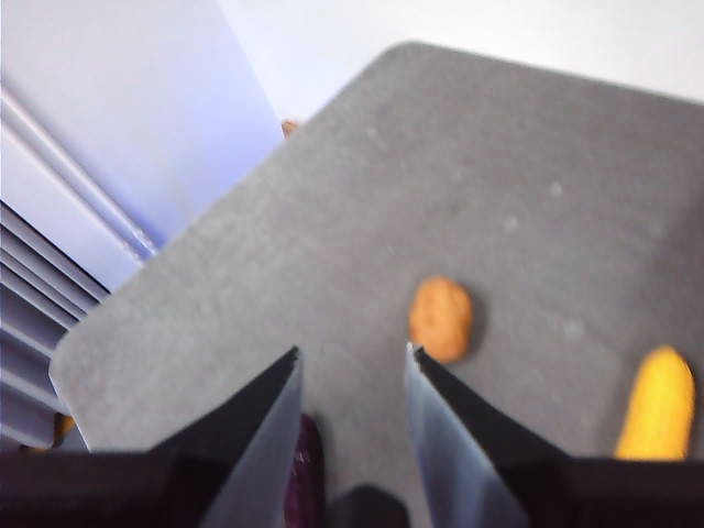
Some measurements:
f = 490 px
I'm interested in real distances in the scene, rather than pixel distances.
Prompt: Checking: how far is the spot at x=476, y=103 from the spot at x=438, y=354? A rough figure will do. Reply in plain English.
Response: My estimate is 43 centimetres.

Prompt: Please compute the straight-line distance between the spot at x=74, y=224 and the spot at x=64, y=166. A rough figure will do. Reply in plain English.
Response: That's roughly 15 centimetres.

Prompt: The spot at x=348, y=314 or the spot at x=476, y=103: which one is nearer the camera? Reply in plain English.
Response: The spot at x=348, y=314, I think.

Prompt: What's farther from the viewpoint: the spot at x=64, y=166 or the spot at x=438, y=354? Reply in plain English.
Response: The spot at x=64, y=166 is more distant.

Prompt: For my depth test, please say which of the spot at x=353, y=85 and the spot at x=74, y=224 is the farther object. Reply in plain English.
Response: That's the spot at x=74, y=224.

